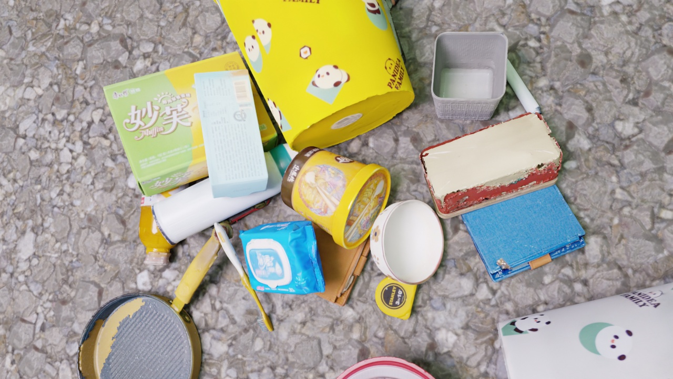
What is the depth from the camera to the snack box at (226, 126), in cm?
65.9
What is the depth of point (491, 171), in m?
0.602
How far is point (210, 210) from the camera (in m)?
0.668
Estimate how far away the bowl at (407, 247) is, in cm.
66.4
